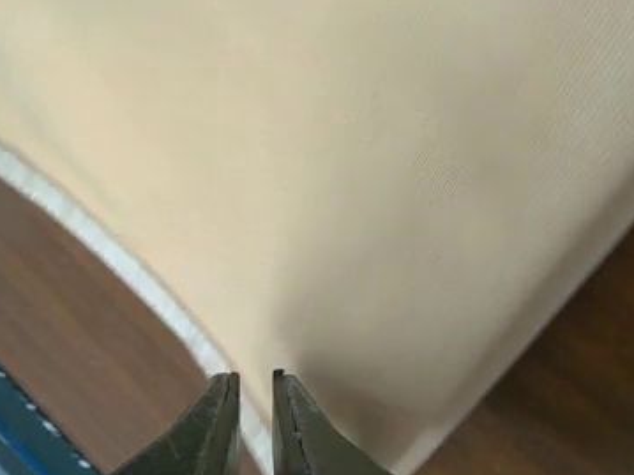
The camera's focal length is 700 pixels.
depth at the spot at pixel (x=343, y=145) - 12.9 cm
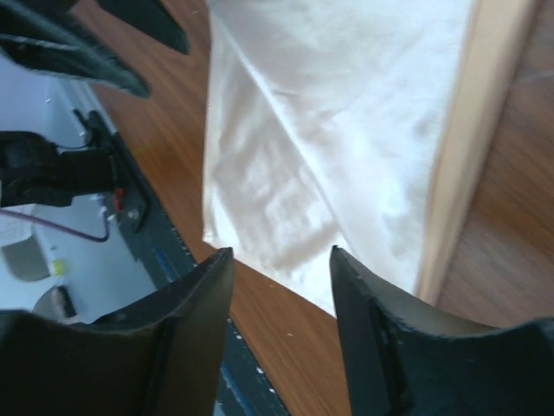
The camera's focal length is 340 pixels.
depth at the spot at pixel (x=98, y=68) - 18.0 cm
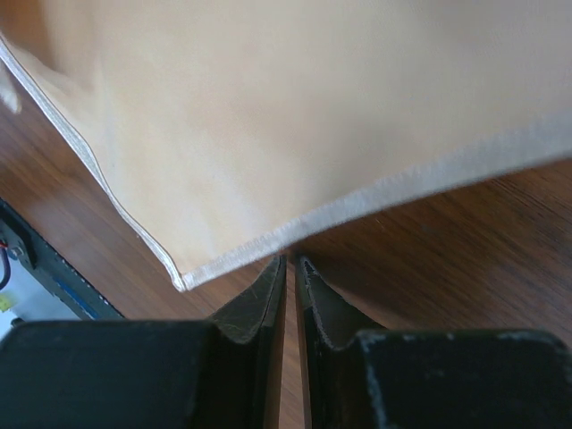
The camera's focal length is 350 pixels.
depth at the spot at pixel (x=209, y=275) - 20.0 cm
